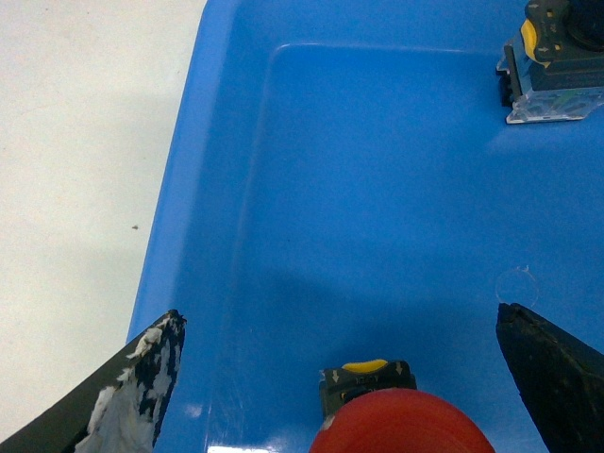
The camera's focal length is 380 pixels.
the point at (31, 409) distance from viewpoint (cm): 14.4
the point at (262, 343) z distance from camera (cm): 14.3
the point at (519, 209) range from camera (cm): 15.0
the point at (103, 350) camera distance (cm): 14.7
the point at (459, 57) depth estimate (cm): 17.0
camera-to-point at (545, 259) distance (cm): 14.5
